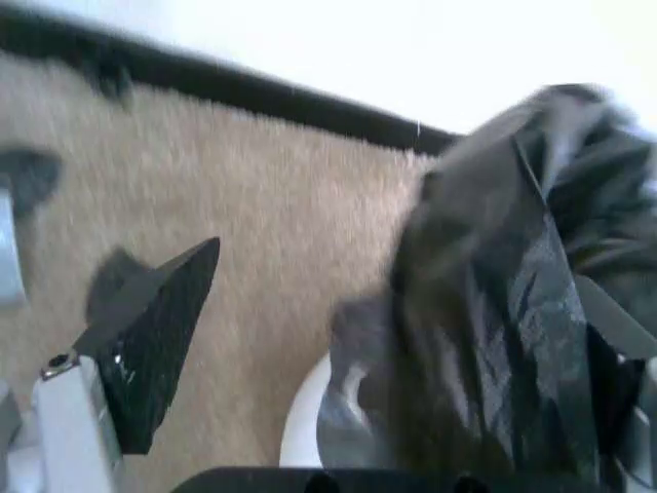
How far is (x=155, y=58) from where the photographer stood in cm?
39.9

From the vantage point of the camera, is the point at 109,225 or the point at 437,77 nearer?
the point at 109,225

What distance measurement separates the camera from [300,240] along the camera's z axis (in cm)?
44.8

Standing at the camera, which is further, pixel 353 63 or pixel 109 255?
pixel 353 63

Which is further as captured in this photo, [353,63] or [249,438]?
[353,63]

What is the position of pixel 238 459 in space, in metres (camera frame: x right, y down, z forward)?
(-0.085, 0.152, 0.320)

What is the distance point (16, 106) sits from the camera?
13.36 inches

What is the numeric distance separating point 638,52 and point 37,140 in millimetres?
885

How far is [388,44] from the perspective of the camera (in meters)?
0.46

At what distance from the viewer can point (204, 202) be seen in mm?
402

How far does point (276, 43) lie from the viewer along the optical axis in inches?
16.59

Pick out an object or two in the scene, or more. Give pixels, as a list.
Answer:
- bin (308, 421)

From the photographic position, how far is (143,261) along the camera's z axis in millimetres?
346

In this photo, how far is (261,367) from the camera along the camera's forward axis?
363mm

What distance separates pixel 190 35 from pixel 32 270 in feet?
0.82

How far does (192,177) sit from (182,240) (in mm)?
68

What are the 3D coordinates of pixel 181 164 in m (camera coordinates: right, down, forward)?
(-0.178, -0.078, 0.404)

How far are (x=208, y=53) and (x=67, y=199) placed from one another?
203 mm
